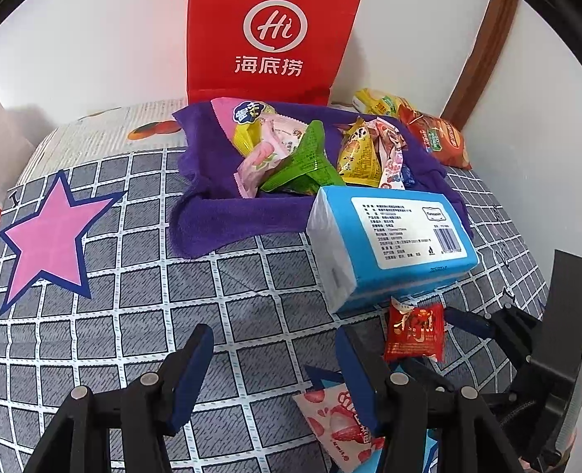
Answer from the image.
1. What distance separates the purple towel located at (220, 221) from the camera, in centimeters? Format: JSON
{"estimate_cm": 19.6}
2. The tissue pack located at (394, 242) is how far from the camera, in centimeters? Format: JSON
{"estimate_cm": 18.0}
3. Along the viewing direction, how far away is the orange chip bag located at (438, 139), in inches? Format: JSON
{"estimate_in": 15.6}
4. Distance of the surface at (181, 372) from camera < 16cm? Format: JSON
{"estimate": true}
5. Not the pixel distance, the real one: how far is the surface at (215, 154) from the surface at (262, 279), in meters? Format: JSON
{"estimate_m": 0.149}
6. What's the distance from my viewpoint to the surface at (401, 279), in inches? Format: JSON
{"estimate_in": 6.8}
